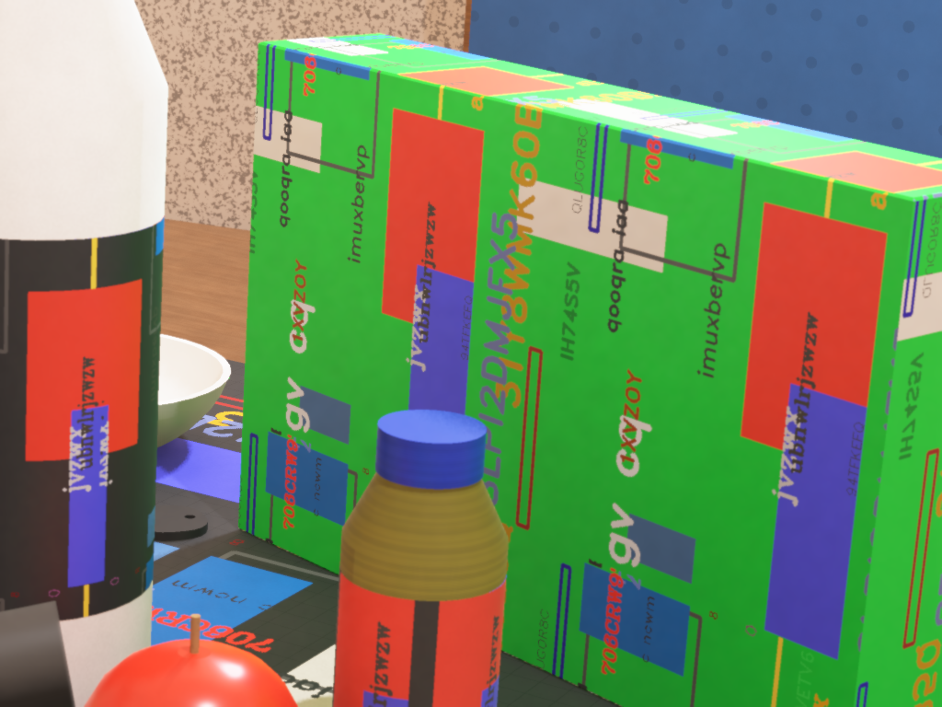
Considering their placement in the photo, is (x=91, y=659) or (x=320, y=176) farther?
(x=320, y=176)

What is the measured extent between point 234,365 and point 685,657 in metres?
0.402

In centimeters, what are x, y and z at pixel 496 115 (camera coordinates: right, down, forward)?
(0.8, -7.4, 73.4)

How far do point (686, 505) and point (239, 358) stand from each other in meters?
2.835

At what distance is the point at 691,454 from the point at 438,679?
10.6 cm

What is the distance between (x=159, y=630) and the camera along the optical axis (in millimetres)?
767

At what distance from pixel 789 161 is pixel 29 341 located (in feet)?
0.707

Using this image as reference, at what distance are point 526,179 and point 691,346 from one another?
8.0 cm

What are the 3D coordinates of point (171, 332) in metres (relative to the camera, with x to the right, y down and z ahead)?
(-0.456, -0.032, 3.616)

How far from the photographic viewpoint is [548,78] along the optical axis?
2.548ft

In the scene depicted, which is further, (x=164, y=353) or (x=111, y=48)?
(x=164, y=353)

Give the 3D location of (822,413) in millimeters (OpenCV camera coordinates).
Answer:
(98, 17, 658)

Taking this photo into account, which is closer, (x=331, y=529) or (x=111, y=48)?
(x=111, y=48)

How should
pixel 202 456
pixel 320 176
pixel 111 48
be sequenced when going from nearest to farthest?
1. pixel 111 48
2. pixel 320 176
3. pixel 202 456

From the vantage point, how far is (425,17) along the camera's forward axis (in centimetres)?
410.5

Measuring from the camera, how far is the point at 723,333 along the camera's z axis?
0.680m

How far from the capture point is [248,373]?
0.843m

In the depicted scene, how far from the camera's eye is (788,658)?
68.0 cm

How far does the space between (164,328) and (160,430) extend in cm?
275.6

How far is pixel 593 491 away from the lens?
727 mm

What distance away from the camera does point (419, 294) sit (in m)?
0.772

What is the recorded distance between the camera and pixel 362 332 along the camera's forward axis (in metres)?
0.795

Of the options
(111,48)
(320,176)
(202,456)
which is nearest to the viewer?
(111,48)
